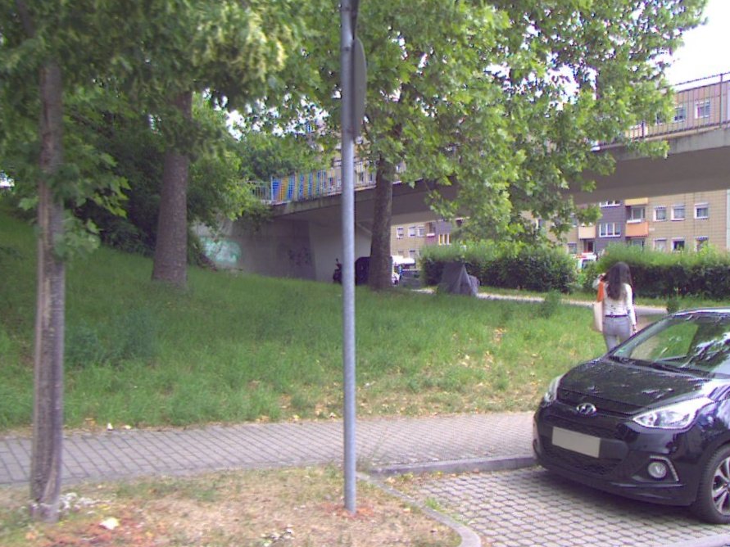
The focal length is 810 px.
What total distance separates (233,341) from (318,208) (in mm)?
22153

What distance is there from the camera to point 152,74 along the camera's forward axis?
4.12 m

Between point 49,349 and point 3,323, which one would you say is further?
point 3,323

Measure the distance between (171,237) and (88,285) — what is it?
6.16 feet

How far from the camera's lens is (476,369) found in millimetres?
10788

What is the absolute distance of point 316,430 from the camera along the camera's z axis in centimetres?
733

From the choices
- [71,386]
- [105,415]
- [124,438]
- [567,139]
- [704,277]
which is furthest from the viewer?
[704,277]

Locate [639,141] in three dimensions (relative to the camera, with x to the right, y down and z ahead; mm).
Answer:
(5679, -2618, 17062)

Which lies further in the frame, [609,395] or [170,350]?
[170,350]

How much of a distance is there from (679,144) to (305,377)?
1335 cm

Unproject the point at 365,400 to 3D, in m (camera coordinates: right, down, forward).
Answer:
(0.00, 1.37, 8.96)

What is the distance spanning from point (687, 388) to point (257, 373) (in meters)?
4.89

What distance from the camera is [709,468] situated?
18.9 ft

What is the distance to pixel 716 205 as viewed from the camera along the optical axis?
66.2 metres

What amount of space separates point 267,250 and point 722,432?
2887 cm

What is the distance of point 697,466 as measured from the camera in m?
5.71

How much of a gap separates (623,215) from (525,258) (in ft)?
143

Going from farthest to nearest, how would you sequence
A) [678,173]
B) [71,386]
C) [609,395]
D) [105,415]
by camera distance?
[678,173]
[71,386]
[105,415]
[609,395]

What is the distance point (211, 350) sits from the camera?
32.3ft

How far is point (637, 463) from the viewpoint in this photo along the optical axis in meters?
5.74

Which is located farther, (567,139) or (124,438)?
(567,139)

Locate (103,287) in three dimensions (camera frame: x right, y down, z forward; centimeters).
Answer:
(-423, 23, 1289)

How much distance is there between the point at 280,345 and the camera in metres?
10.7
